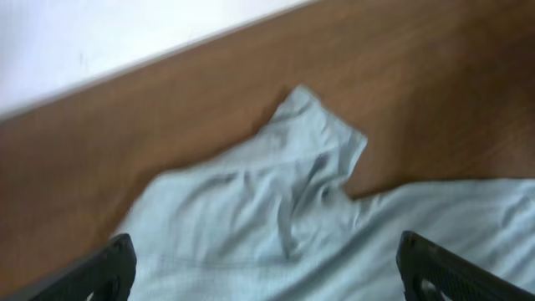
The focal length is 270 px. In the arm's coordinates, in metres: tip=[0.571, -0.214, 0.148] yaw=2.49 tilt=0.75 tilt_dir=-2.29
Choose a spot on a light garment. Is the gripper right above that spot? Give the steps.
Light garment: pixel (247, 228)
Spot straight below the gripper: (255, 238)
Offset right in the image ≈ -0.007 m
Offset up in the image ≈ 0.009 m
Image right, in the arm's axes = (cos(yaw), sin(yaw)) = (cos(2.49), sin(2.49)) = (-0.795, 0.606)
Image up, in the arm's axes = (-sin(yaw), cos(yaw)) = (-0.606, -0.795)
Move = offset right * image right + offset up * image up = -0.007 * (-0.795, 0.606) + 0.009 * (-0.606, -0.795) = (0.000, -0.011) m
New position = tip + move = (0.571, -0.214) + (0.000, -0.011) = (0.571, -0.225) m
Distance to move = sqrt(0.000^2 + (-0.011)^2) = 0.011 m
Lined up (within 0.02 m)? 0.011 < 0.02, so yes
